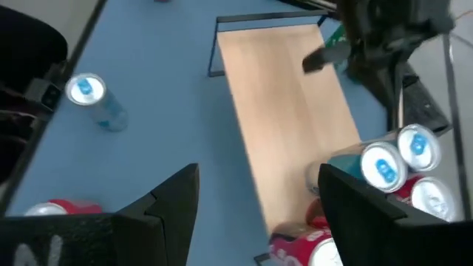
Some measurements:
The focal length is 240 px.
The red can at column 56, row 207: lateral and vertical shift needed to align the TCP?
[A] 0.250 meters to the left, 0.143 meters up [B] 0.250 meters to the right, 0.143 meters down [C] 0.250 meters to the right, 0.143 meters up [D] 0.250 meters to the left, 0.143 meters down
[D]
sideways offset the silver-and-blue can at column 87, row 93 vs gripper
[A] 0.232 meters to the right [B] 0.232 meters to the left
[B]
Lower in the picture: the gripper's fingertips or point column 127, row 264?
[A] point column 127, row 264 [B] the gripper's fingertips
[A]
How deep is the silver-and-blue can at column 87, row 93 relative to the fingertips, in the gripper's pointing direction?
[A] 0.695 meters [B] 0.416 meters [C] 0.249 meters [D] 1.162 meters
[C]
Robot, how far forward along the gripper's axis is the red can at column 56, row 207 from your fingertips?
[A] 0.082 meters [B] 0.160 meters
[B]
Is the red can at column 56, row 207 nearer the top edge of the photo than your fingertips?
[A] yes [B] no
[B]
